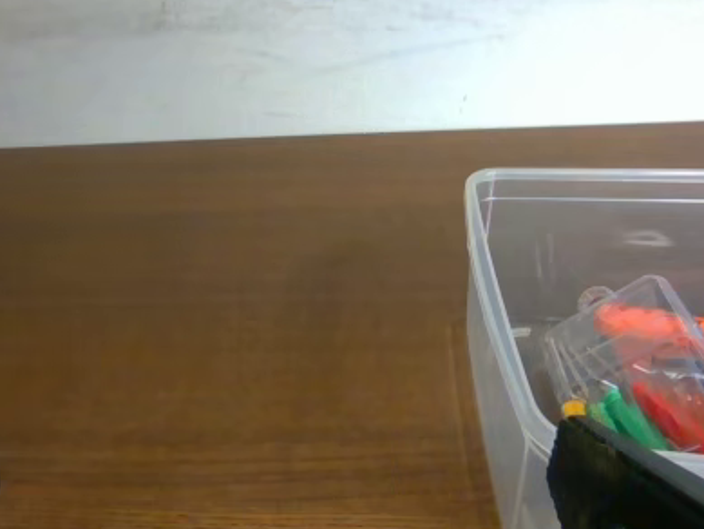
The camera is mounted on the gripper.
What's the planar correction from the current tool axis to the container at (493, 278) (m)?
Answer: 0.093 m to the right / 0.051 m down
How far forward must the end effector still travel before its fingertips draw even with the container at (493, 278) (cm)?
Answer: 14.8 cm
